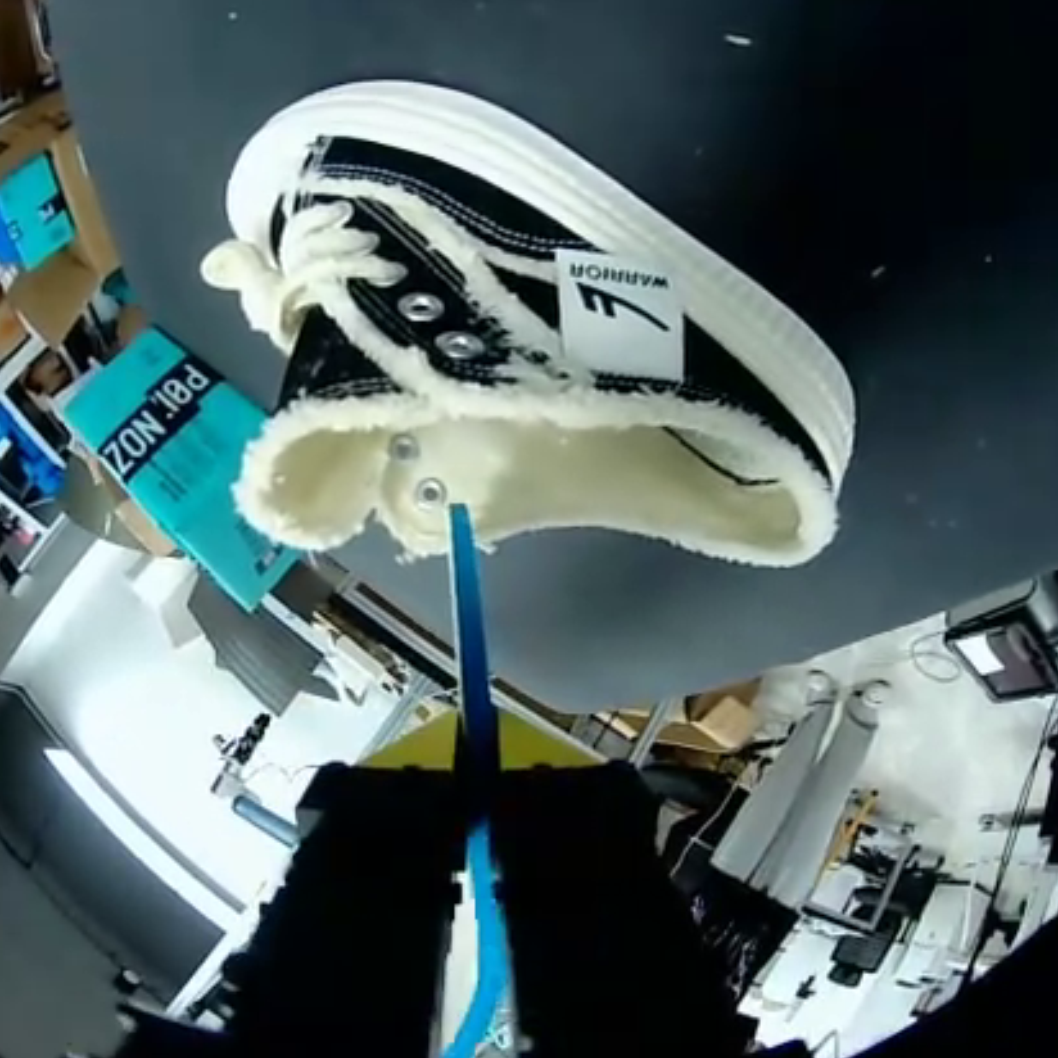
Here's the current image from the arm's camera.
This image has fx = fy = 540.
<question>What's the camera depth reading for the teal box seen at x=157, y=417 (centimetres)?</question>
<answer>Roughly 47.0 cm</answer>
